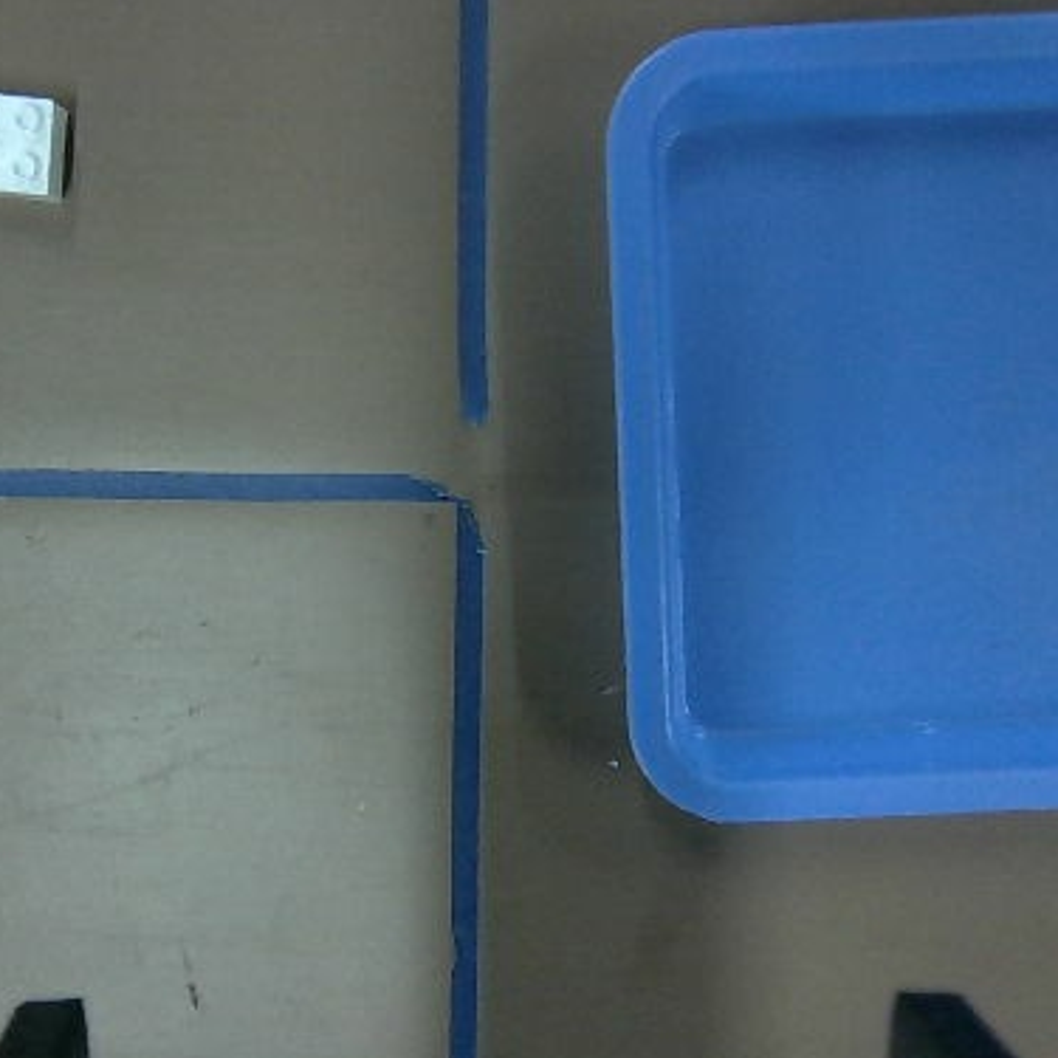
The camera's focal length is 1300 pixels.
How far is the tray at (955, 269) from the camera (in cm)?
43.4
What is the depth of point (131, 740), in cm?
48.6
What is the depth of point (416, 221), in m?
0.461
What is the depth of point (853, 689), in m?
0.478
